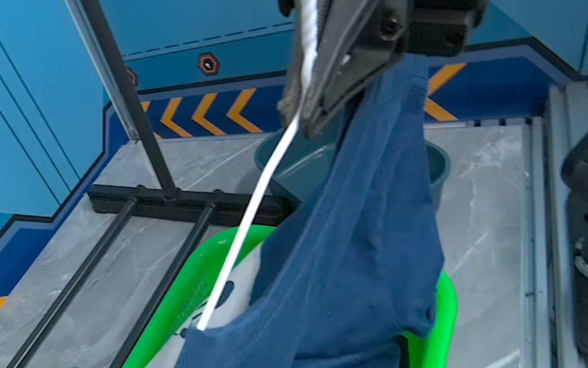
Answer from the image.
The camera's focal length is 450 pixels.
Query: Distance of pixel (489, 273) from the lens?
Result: roughly 21.8 in
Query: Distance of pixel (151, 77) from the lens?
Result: roughly 36.7 in
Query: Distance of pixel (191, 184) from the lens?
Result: roughly 30.8 in
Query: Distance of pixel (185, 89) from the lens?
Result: roughly 36.7 in
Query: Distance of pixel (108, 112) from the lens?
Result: roughly 37.1 in
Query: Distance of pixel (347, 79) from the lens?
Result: roughly 8.8 in
